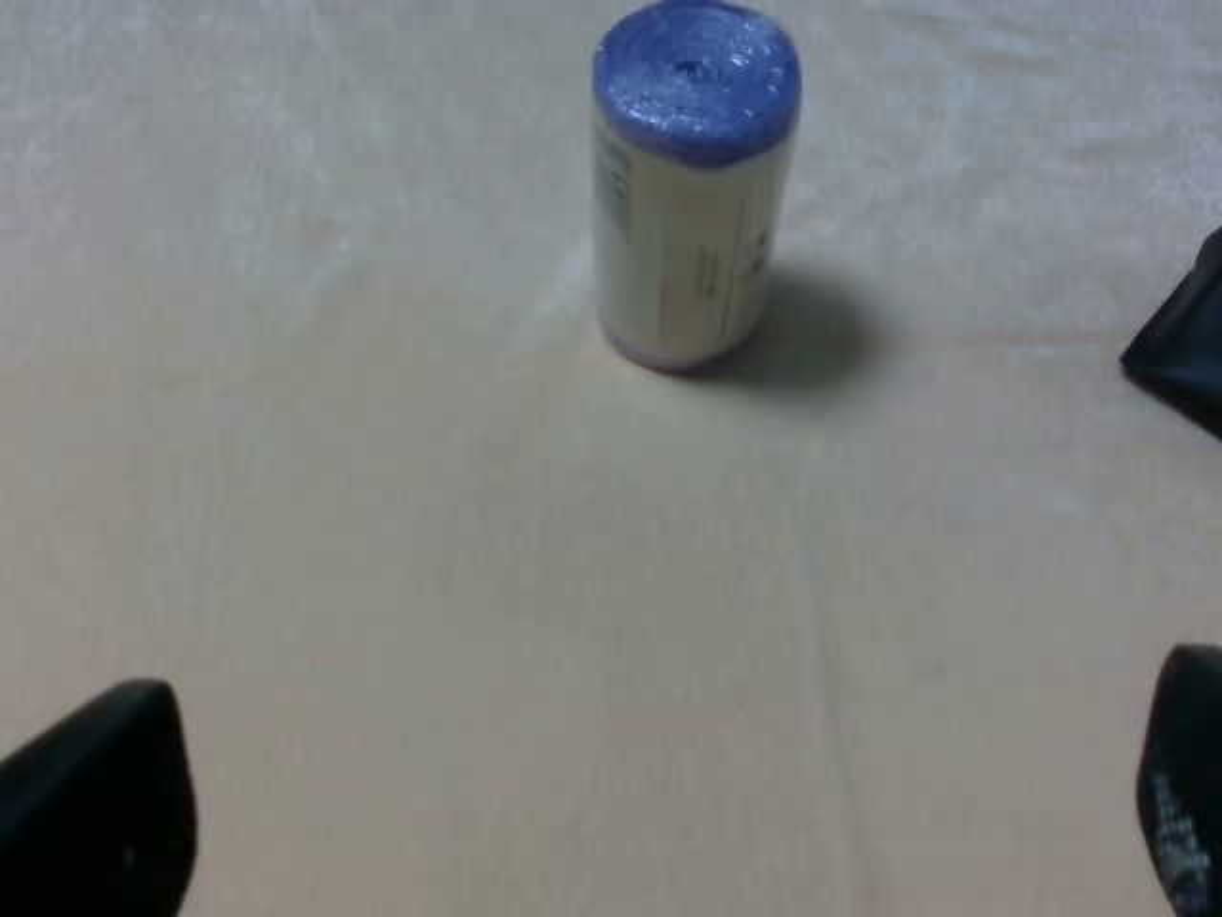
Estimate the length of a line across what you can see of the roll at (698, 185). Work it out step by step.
Physical span ≈ 5.8 cm
Edge pixels: (594, 185), (785, 185)
Span in the image = 785 - 594 = 191 px
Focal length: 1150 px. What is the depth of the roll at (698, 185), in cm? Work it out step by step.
Distance from the camera = focal length · physical span / span in the image = 1150 · 5.8 / 191 = 34.9 cm
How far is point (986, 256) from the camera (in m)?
0.44
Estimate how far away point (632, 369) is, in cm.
39.6
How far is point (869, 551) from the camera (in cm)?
36.3
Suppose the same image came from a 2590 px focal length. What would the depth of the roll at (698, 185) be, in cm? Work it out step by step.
Distance from the camera = focal length · physical span / span in the image = 2590 · 5.8 / 191 = 78.6 cm
